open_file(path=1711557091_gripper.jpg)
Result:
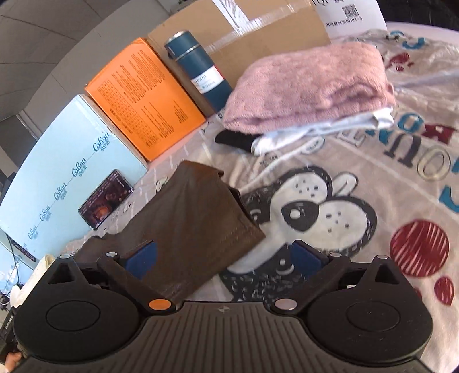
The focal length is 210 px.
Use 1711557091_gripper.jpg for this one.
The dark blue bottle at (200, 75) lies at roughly 40 cm from the camera.
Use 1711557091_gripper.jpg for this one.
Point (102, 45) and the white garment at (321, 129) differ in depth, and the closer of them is the white garment at (321, 129).
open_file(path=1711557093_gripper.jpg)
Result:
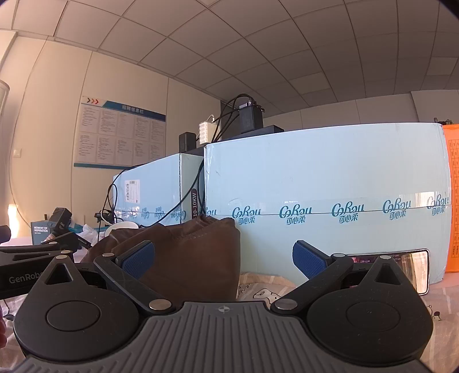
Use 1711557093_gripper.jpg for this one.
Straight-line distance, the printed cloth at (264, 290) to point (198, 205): 26 cm.
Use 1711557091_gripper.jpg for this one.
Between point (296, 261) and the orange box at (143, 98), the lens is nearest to point (296, 261).
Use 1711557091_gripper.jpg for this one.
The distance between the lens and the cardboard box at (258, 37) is 42 cm.
